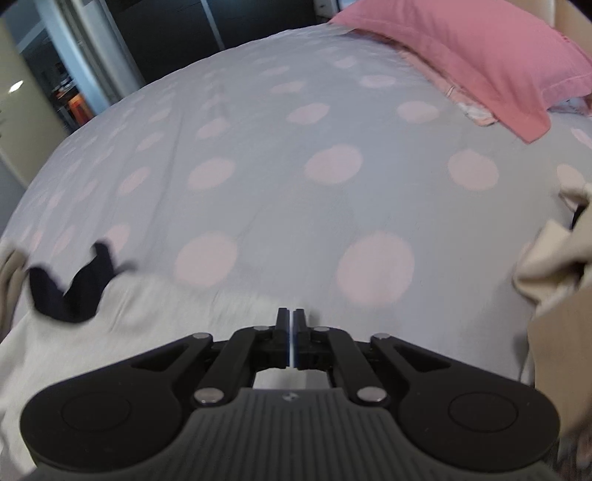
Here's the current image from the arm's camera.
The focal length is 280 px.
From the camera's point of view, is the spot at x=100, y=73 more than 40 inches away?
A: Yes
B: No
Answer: A
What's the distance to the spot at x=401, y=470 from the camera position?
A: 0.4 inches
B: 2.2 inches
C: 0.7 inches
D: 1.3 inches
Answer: D
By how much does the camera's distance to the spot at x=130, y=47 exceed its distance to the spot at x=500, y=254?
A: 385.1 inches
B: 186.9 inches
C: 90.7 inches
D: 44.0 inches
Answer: D
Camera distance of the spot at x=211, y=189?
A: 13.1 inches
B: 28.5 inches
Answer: A
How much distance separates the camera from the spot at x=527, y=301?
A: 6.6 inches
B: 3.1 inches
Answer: A
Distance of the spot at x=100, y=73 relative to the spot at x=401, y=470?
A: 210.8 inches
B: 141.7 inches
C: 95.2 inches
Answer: B
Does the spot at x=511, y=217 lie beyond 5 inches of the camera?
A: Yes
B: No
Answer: A
